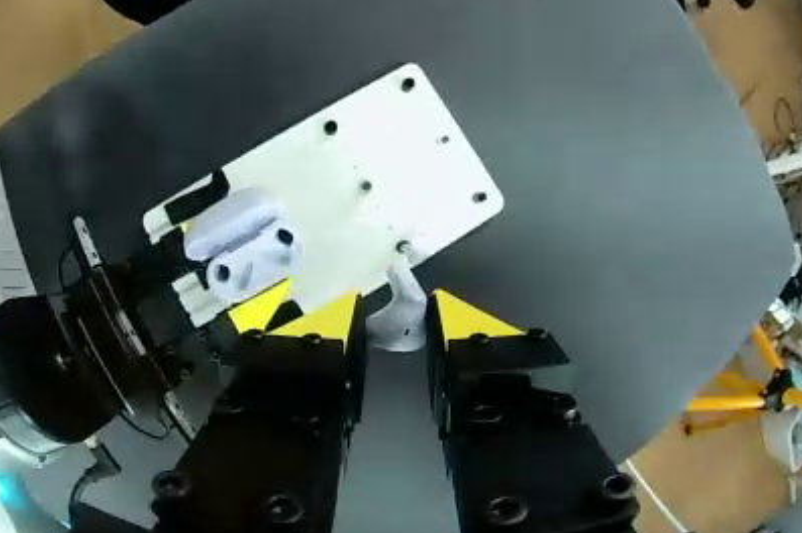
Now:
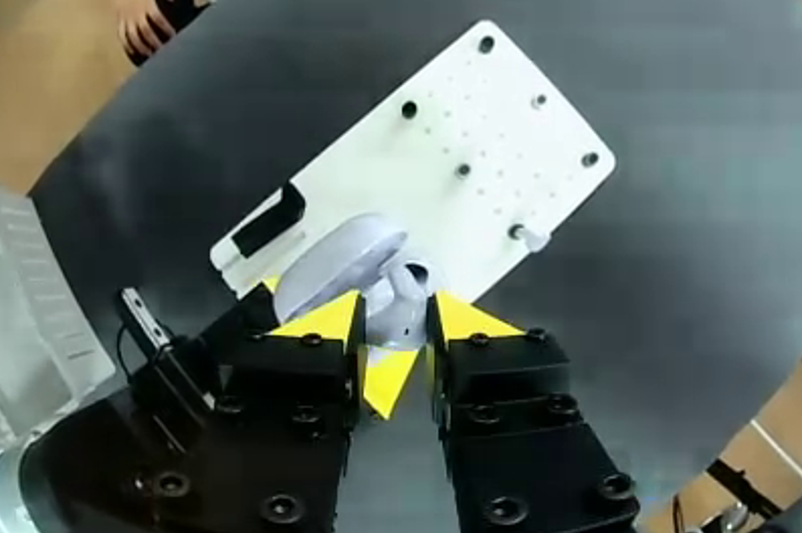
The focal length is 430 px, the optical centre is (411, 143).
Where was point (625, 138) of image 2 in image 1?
[518, 185]
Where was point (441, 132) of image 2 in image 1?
[354, 151]
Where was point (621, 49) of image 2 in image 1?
[530, 106]
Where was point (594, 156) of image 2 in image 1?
[484, 195]
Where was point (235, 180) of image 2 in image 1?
[174, 160]
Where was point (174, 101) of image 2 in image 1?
[137, 81]
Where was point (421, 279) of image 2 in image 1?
[284, 238]
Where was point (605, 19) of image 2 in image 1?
[521, 78]
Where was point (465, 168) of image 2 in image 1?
[367, 185]
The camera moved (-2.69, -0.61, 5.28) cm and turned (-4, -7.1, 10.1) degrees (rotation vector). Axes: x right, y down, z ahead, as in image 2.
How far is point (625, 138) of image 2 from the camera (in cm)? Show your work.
Match in image 1: (518, 185)
Lens distortion: too large to triangulate
Depth by eye ≈ 32.1 cm
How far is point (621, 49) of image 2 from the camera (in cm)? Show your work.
Match in image 1: (530, 106)
Lens distortion: too large to triangulate
Depth by eye ≈ 33.4 cm
